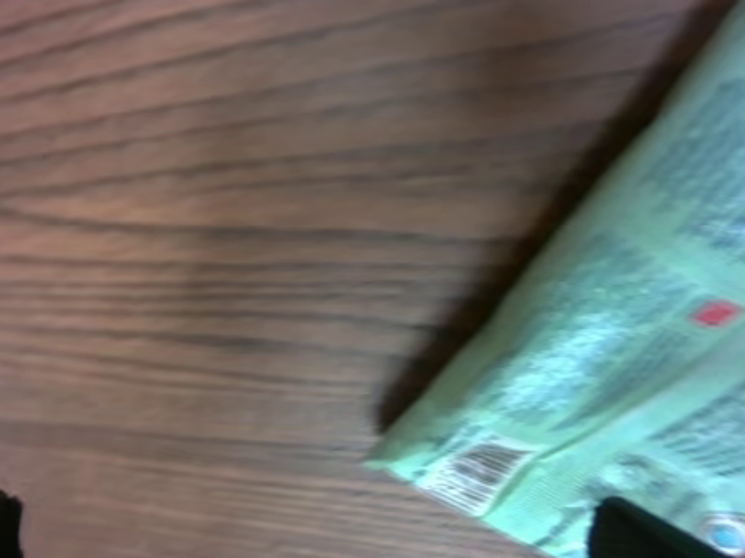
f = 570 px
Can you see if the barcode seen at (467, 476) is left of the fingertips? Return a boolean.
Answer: False
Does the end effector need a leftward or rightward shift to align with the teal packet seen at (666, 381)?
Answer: right
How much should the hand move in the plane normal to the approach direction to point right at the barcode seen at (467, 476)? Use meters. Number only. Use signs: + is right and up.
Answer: 0.036, -0.021
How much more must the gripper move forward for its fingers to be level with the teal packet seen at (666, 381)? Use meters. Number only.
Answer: 0.026
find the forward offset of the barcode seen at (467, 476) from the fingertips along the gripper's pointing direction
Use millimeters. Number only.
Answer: 37
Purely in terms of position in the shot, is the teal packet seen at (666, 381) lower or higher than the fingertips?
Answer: Higher
